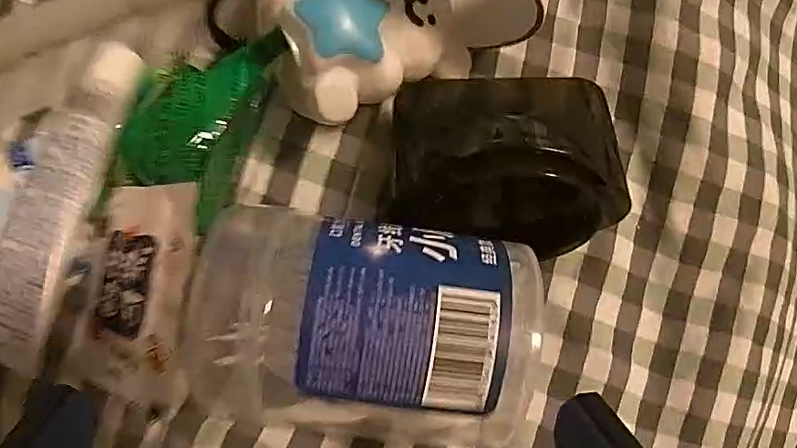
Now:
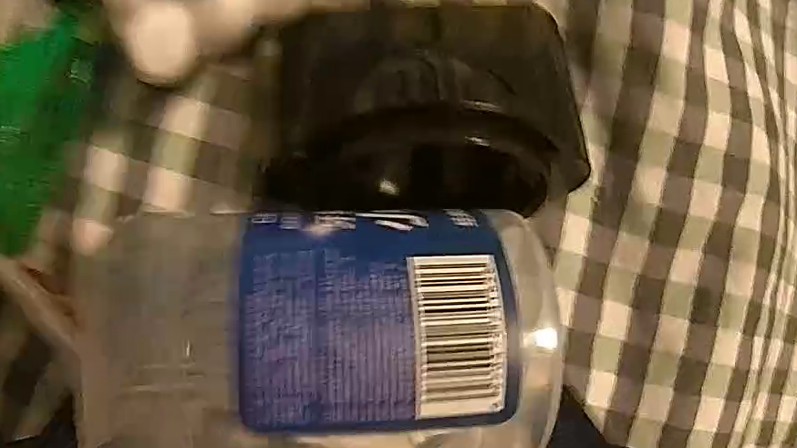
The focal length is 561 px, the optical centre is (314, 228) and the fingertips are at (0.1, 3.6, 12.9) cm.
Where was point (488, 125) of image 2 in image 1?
[559, 164]
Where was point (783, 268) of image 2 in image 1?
[792, 294]
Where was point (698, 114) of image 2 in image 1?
[720, 162]
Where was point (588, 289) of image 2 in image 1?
[630, 298]
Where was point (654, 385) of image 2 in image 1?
[679, 380]
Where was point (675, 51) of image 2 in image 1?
[703, 112]
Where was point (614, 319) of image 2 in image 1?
[649, 324]
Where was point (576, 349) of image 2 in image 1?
[619, 345]
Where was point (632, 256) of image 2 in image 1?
[665, 274]
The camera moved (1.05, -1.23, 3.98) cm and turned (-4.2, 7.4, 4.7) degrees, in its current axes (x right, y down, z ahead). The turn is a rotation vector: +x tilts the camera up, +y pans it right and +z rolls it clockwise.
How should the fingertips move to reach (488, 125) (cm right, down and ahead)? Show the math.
Match in image 1: (559, 164)
Lens distortion: too large to triangulate
Depth: about 9.8 cm
Right of the camera: about 3.2 cm
Down from the camera: about -1.9 cm
From the fingertips = (right, down, depth) - fingertips = (3.2, -1.9, 9.8) - (0.1, 3.6, 12.9) = (3.1, -5.5, -3.1) cm
Between the fingers? no
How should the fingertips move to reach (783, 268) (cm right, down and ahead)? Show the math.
Match in image 1: (792, 294)
Lens distortion: too large to triangulate
Depth: about 11.0 cm
Right of the camera: about 12.5 cm
Down from the camera: about 1.1 cm
From the fingertips = (right, down, depth) - fingertips = (12.5, 1.1, 11.0) - (0.1, 3.6, 12.9) = (12.4, -2.5, -1.9) cm
Between the fingers? no
